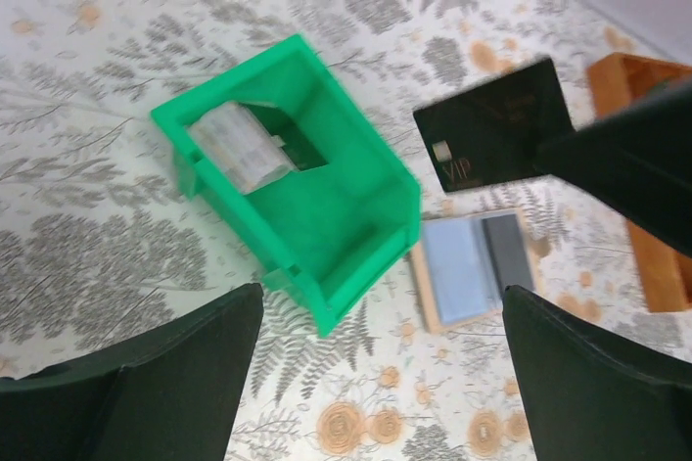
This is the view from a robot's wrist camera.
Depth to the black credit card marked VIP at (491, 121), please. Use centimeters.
roughly 20.3 cm

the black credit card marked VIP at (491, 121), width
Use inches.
roughly 2.0 in

